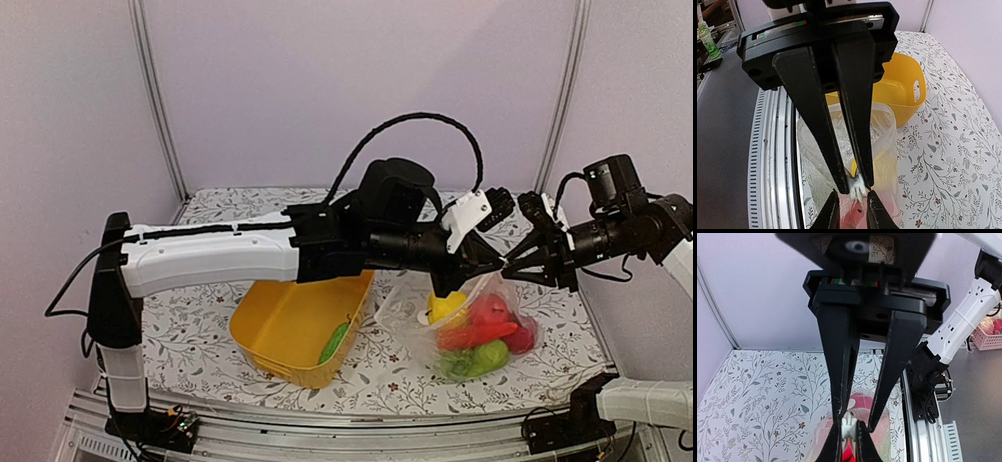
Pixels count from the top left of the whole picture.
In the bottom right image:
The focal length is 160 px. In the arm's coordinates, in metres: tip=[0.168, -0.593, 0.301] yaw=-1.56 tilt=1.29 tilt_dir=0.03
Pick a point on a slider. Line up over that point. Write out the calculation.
Slider: at (850, 429)
Going straight down, the gripper lands at: (848, 427)
Gap right in the picture ≈ 0.001 m
Gap up in the picture ≈ -0.003 m
Picture right, in the arm's axes = (cos(yaw), sin(yaw)) = (cos(-1.56), sin(-1.56)) = (0.011, -1.000)
Picture up, in the arm's axes = (-sin(yaw), cos(yaw)) = (1.000, 0.011)
Move = gap right · picture right + gap up · picture up = 0.001 · (0.011, -1.000) + (-0.003) · (1.000, 0.011) = (-0.003, -0.001) m
Target = tip + move = (0.168, -0.593) + (-0.003, -0.001) = (0.165, -0.594) m
Distance to move = √((-0.003)² + (-0.001)²) = 0.003 m
Lined up to begin with (within 0.02 m)? 0.003 < 0.02, so yes
